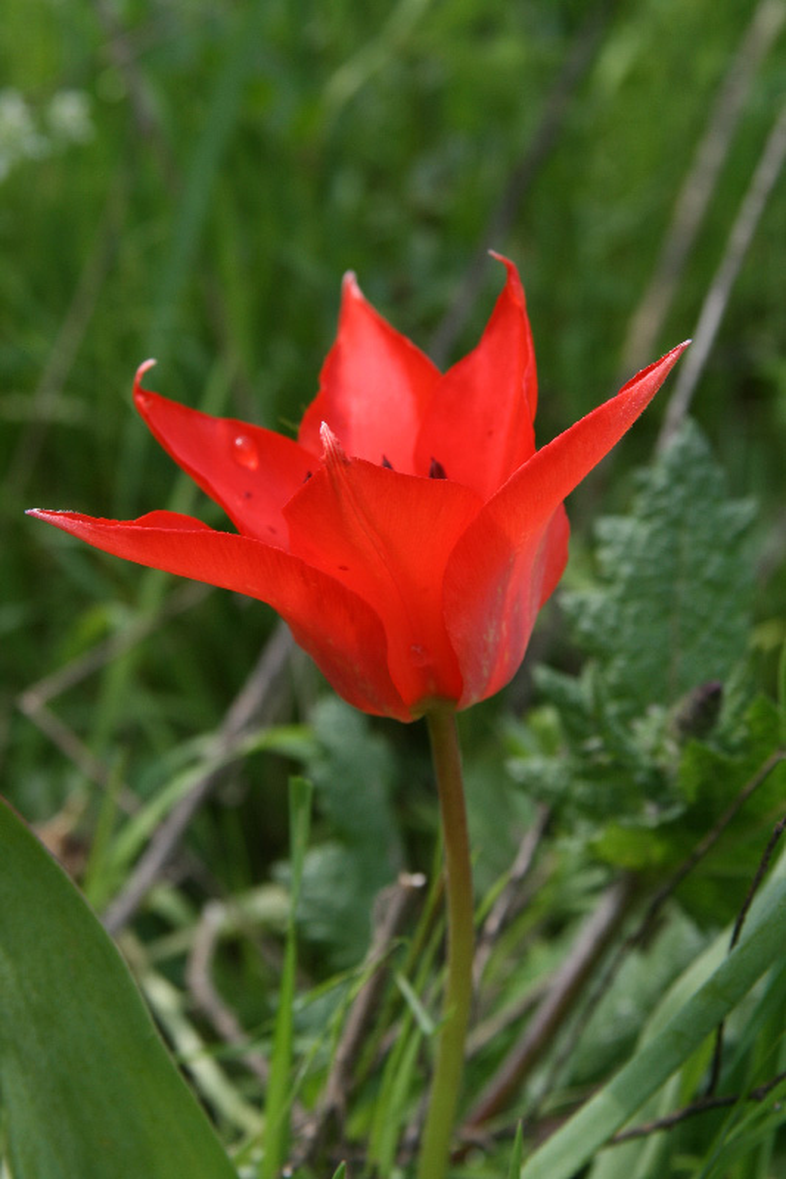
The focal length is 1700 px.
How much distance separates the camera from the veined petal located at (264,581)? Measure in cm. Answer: 20.1 cm
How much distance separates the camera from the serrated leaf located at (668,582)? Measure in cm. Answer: 29.0 cm
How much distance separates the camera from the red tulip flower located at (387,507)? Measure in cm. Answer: 19.9 cm
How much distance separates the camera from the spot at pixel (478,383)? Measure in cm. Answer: 23.1 cm
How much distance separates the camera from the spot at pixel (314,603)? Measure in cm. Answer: 20.4 cm
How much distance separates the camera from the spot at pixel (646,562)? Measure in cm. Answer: 29.0 cm
